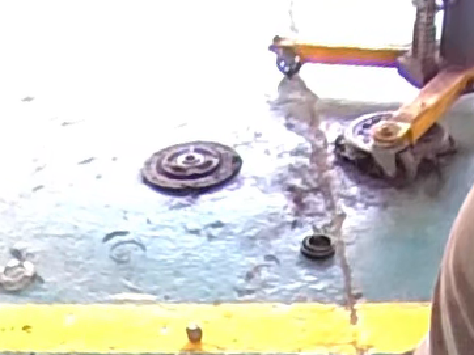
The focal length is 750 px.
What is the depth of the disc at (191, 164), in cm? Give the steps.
Edges: (140, 174), (242, 161)
Real size ≈ 21.2 cm
Size in pixels = √((242 - 140)² + (174 - 161)²) = 103 px
Distance from the camera = focal length × real size / size in pixels = 750 × 21.2 / 103 = 154.4 cm
